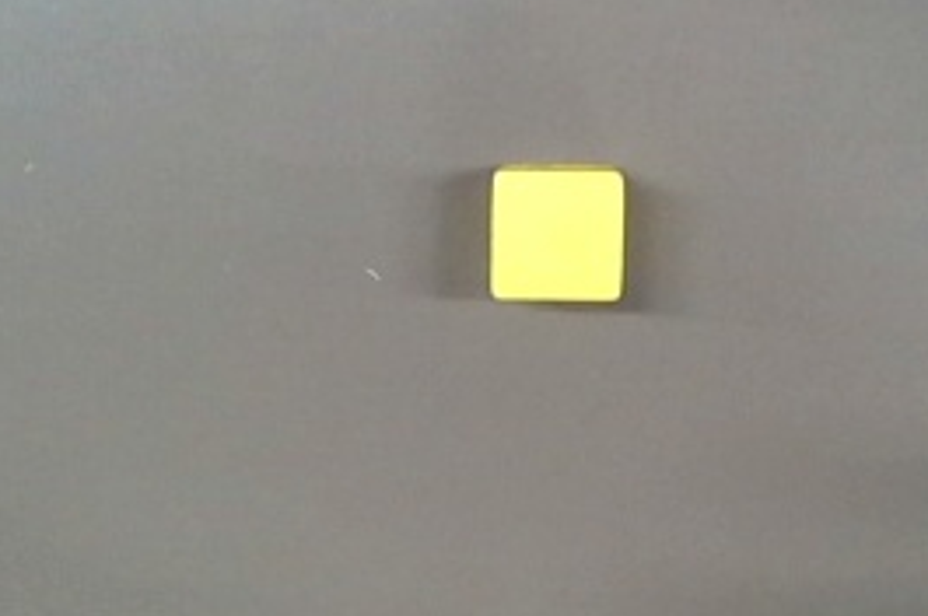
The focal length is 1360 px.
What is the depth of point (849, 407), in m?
0.57
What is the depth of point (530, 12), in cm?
55.6
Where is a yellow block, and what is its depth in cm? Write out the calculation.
Location: (555, 215)
Opposite edges: (558, 166), (558, 299)
Size in pixels = 299 - 166 = 133 px
Real size ~ 5.1 cm
Distance from the camera = focal length * real size / size in pixels = 1360 * 5.1 / 133 = 52.2 cm
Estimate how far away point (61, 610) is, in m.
0.59
